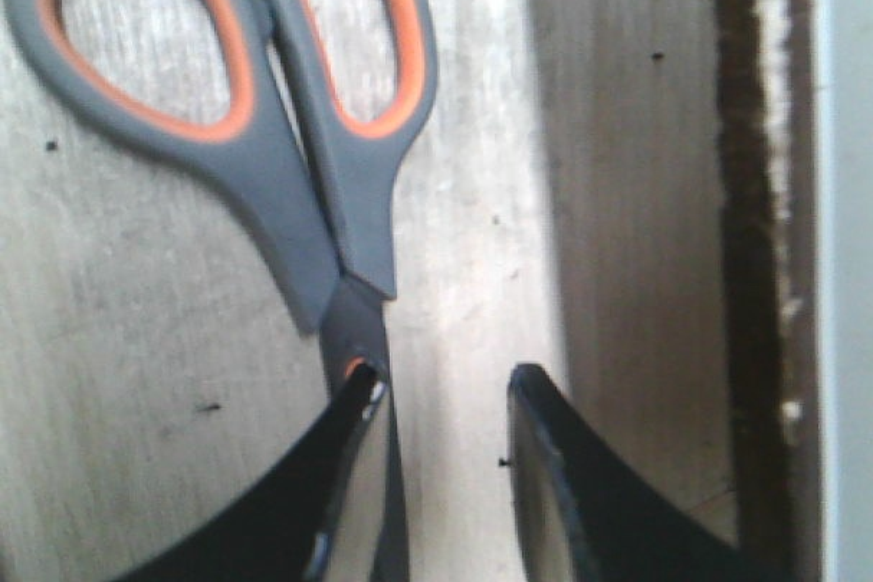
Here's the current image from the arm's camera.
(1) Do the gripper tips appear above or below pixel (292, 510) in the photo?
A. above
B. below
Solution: A
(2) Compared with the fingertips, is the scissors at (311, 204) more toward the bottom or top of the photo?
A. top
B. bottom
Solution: A
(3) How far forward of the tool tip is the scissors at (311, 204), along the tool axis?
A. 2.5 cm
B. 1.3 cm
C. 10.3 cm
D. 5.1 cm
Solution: D
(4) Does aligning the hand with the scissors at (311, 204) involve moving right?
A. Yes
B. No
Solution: B
